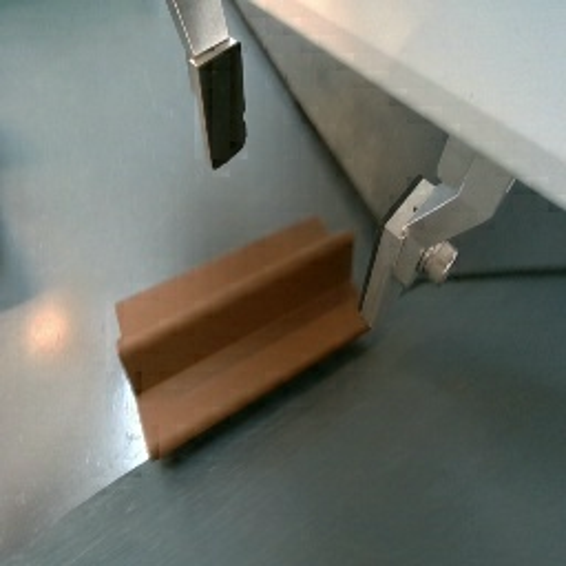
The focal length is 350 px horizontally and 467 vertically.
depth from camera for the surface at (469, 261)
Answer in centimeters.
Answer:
17.9 cm.
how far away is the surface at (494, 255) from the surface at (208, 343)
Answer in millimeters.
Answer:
144 mm.
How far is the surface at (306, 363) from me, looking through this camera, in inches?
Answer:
5.7 in.
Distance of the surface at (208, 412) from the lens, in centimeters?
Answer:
13.0 cm.
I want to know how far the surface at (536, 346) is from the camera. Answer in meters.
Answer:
0.125 m.
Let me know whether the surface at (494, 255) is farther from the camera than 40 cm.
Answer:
Nope.
